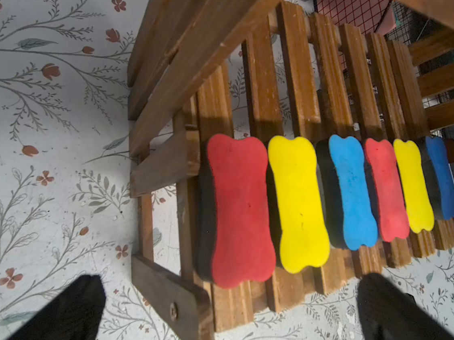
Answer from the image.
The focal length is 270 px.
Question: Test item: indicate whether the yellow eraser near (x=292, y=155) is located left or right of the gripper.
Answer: Pretty sure it's right.

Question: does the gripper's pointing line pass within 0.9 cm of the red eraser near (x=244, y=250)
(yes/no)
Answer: no

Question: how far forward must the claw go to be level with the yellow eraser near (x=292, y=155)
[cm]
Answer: About 7.7 cm, forward only.

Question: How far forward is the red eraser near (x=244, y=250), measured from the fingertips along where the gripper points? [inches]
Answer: 1.2 in or so.

